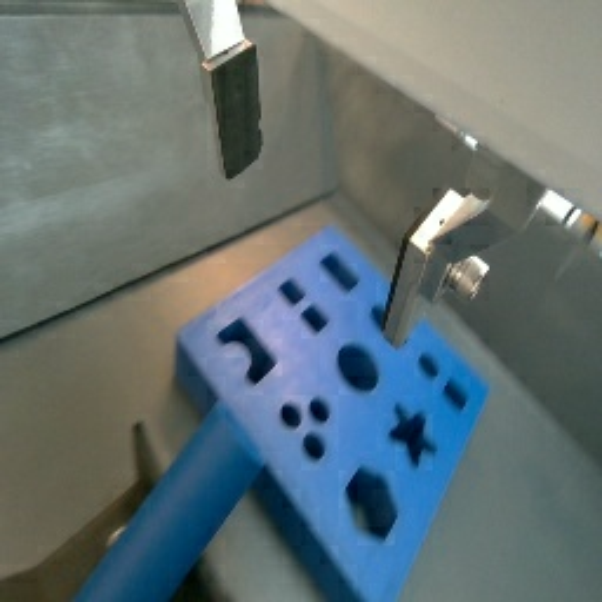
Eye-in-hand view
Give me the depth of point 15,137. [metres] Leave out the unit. 0.326
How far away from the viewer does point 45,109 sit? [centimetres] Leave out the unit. 34.1
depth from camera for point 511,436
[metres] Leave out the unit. 0.430
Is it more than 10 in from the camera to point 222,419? No
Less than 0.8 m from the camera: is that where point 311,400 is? Yes
